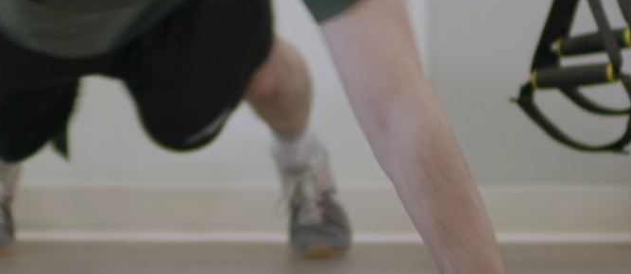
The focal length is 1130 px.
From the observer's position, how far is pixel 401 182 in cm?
130

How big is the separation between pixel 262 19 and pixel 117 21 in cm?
32

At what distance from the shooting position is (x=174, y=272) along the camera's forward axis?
2.34 metres

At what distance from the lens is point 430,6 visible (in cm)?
297

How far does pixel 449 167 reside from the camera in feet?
4.18

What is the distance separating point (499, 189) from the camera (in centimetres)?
302

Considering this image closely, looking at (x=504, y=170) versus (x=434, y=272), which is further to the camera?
(x=504, y=170)

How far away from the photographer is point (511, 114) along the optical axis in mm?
3019

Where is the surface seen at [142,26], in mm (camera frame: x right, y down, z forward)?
(-272, -174, 1774)

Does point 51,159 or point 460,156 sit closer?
point 460,156

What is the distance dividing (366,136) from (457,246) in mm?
167

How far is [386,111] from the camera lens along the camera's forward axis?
129 cm

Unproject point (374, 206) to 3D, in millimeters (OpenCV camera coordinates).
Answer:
(152, 182, 2989)

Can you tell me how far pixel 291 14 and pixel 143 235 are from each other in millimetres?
692

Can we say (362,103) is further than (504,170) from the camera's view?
No

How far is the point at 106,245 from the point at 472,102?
101cm

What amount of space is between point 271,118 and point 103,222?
739mm

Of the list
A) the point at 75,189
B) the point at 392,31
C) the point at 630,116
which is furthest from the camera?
the point at 75,189

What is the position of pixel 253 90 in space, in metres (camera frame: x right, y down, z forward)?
(-0.12, -0.09, 2.25)

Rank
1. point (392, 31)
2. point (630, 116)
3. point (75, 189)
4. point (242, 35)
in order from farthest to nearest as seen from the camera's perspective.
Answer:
point (75, 189) > point (630, 116) > point (242, 35) > point (392, 31)

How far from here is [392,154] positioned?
51.0 inches

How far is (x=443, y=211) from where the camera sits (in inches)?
50.0

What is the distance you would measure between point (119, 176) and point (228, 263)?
59 cm
